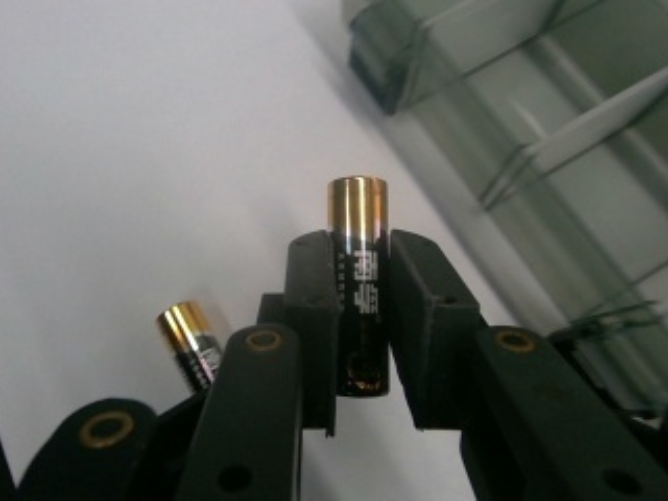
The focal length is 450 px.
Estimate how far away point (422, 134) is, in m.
0.166
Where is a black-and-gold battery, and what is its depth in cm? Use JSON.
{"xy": [358, 193], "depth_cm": 10.0}
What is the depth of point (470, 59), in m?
0.162
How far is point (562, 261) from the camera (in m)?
0.126
